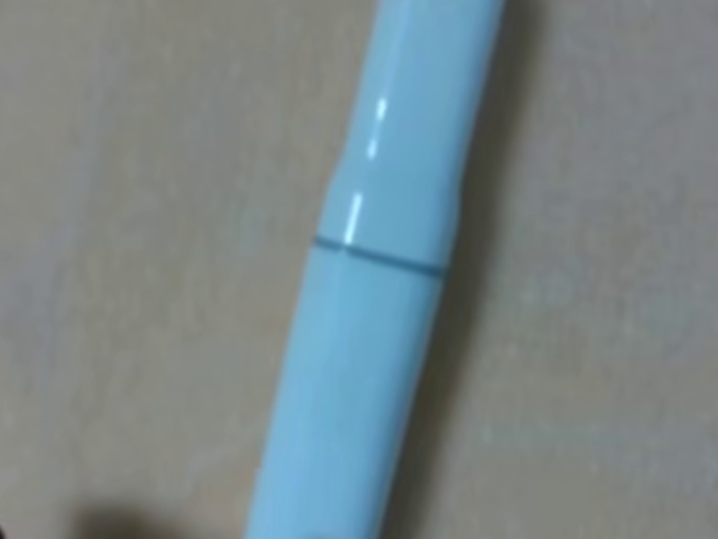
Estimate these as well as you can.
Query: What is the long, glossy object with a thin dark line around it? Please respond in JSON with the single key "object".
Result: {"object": "light blue pen or marker"}
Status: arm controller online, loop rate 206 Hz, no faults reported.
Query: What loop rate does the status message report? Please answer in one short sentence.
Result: The reported loop rate is 206 Hz.
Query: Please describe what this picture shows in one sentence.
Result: The picture shows a close-up, slightly blurred view of a glossy light blue cylindrical object, resembling a pen or marker, lying on a beige-grey surface.
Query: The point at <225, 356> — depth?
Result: Approximately 12.6 cm
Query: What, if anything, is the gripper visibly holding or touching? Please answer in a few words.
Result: Nothing visibly held or touched.
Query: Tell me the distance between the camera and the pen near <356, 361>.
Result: Approximately 11.2 cm
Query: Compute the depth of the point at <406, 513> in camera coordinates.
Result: Approximately 12.5 cm
